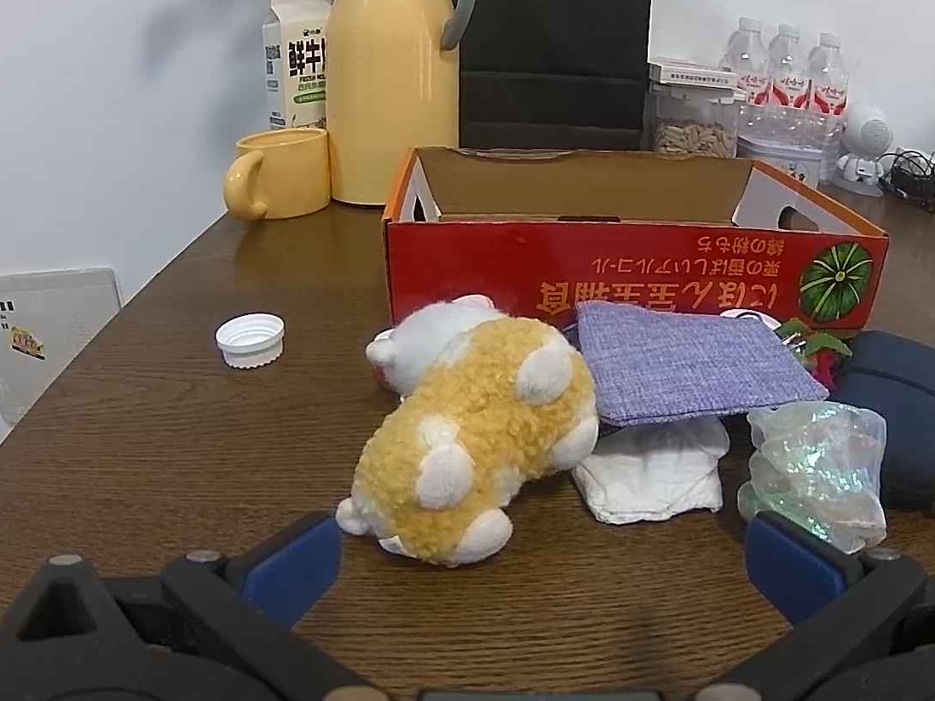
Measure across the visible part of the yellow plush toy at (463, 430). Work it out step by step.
True size: about 7.5 cm
Edges: (387, 416), (589, 455)
Size in pixels = sqrt((589 - 387)^2 + (455 - 416)^2) = 206 px
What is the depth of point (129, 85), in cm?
72.9
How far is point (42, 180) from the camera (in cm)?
77.3
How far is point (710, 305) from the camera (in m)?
0.384
